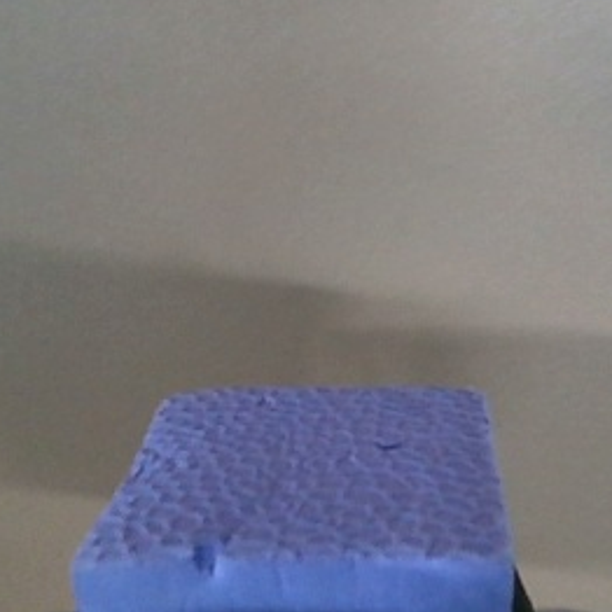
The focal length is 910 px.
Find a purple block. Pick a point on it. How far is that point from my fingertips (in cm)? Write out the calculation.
Where the fingertips would meet: at (319, 557), depth ≈ 16.4 cm
Purple block: at (293, 580), depth ≈ 11.5 cm
Forward = object depth − fingertip depth = 11.5 − 16.4 = -4.9 cm
Right of the fingertips ≈ 0.0 cm
Down from the fingertips ≈ -1.5 cm
Distance = √(forward² + right² + down²) = √((-4.9)² + 0.0² + (-1.5)²) = 5.1 cm
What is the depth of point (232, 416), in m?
0.158
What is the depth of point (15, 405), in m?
0.228
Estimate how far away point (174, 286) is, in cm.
21.9
